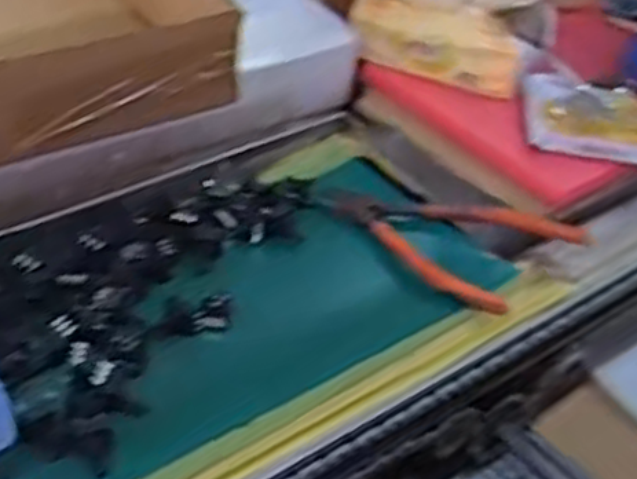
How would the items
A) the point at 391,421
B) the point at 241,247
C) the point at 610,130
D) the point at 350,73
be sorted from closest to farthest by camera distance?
the point at 391,421 → the point at 241,247 → the point at 610,130 → the point at 350,73

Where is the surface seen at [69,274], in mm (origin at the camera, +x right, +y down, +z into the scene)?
(-142, 20, 550)

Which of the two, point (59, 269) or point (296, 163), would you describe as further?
point (296, 163)

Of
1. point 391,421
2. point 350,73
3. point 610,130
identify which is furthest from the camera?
point 350,73

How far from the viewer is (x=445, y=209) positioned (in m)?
0.640

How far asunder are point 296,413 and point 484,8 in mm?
388

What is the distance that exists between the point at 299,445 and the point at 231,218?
17.4cm

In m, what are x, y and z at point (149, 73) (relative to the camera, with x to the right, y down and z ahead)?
(-0.100, -0.097, 0.564)

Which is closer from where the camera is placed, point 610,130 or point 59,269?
point 59,269

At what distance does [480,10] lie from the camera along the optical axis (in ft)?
2.421

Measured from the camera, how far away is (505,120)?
0.704 metres

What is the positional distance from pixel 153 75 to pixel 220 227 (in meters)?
0.105

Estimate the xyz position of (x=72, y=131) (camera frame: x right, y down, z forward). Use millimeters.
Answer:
(-146, -64, 568)

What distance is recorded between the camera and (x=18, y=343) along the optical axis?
0.505 m

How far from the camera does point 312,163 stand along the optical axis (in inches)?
25.98

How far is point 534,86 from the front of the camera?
2.339 ft

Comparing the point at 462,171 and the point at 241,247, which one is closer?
the point at 241,247

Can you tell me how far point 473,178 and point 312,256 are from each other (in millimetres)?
143

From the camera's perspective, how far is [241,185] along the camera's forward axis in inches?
24.92

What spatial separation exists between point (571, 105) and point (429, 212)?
0.458 feet

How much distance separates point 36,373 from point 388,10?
1.302ft

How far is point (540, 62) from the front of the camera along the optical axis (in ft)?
2.336

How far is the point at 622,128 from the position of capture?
2.199 feet
